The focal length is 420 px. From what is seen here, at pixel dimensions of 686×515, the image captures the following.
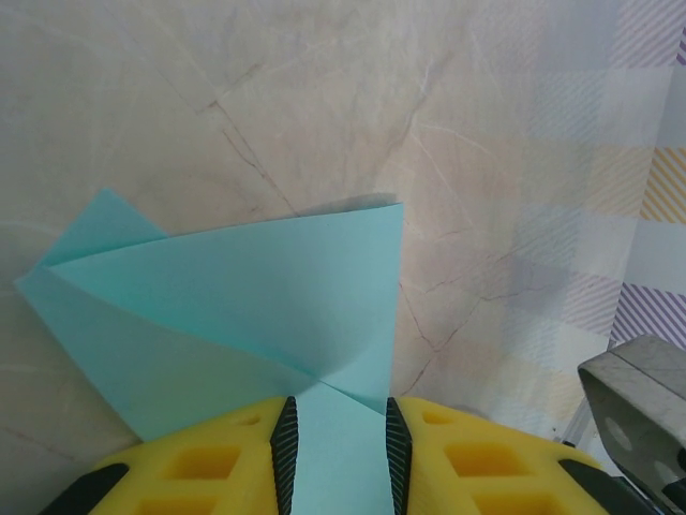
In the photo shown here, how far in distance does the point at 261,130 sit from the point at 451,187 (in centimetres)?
7.5

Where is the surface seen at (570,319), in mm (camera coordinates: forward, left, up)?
(317, -177, -46)

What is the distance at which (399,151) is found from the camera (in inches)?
4.19

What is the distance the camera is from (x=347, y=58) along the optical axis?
0.086 meters

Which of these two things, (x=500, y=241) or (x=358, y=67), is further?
(x=500, y=241)

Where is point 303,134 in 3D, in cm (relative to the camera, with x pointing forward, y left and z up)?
(8.2, 0.6, 2.4)

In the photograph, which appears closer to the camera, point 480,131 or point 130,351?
point 130,351

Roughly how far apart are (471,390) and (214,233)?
0.153 m

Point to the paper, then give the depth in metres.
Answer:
(247, 290), 0.080 metres

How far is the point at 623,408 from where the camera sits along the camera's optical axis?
109 millimetres

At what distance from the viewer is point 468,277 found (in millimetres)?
156

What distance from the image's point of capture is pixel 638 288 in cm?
54.4

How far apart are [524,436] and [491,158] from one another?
10.4 cm

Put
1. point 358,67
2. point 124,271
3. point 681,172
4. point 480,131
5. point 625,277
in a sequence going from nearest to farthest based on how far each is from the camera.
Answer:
point 124,271
point 358,67
point 480,131
point 681,172
point 625,277

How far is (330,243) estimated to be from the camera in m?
0.095

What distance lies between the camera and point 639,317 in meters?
0.554

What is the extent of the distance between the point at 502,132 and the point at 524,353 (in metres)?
0.142

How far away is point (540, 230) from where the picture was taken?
20.9cm
